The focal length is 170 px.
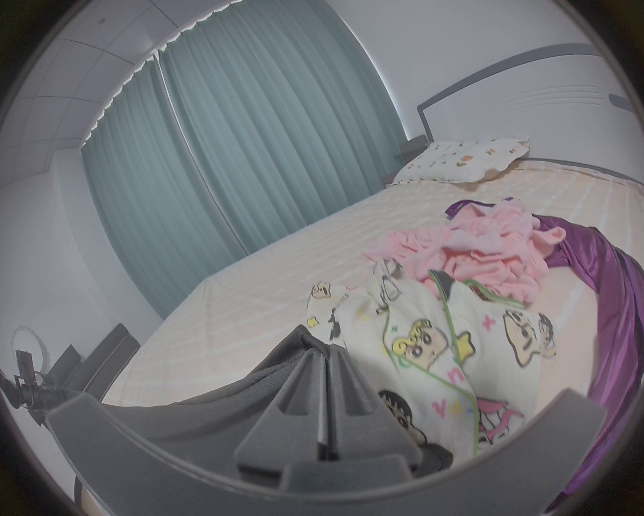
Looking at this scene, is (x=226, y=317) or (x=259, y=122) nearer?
(x=226, y=317)

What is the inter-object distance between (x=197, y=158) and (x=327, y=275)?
1565mm

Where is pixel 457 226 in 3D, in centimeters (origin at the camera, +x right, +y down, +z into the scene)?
(25.2, -5.9, 27.2)

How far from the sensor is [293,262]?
0.609 metres

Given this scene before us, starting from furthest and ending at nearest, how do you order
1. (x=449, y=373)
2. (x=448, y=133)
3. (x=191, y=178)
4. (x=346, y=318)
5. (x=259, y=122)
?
1. (x=191, y=178)
2. (x=259, y=122)
3. (x=448, y=133)
4. (x=346, y=318)
5. (x=449, y=373)

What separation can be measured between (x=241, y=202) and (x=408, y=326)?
4.983ft

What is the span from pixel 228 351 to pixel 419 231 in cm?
47.1

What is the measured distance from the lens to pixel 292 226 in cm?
145.4

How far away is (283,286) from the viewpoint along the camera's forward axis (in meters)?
0.478

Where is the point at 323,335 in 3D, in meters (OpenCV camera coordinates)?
(0.003, 0.105, 0.225)

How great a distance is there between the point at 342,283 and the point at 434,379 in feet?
0.911

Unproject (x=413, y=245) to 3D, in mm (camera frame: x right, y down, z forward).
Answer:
(167, -23, 297)

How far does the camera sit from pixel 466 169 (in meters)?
0.464

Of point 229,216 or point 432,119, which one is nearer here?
point 432,119

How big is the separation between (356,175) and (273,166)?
2.218ft

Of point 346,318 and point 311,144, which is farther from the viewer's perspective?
point 311,144

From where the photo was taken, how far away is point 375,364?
114 mm

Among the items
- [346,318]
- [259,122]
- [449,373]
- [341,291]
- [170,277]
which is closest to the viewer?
[449,373]

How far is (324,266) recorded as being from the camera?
18.50 inches

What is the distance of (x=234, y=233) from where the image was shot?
1.439 metres

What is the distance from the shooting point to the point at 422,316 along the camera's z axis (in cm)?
11.2

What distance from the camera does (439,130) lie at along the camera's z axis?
84.6 cm

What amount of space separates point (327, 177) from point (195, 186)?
3.813ft
